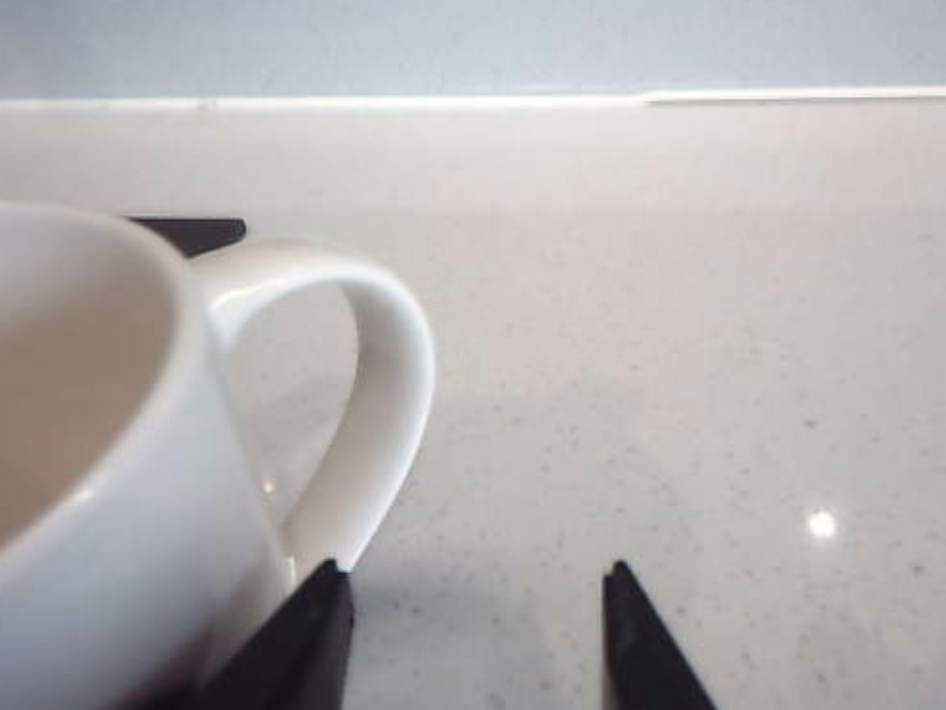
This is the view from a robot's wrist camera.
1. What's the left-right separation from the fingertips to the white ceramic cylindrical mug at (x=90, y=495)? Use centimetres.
3.2 left
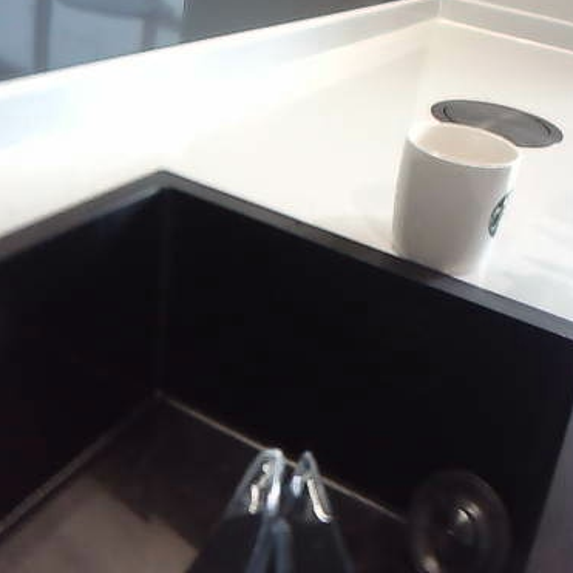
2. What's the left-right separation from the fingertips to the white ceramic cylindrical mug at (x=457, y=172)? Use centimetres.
7.7 right
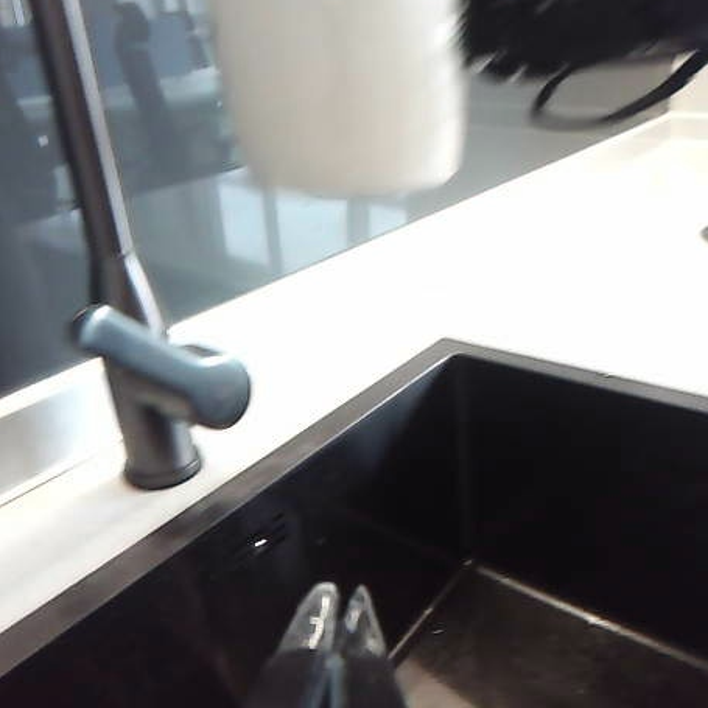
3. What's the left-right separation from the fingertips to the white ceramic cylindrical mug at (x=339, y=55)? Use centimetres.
1.4 left
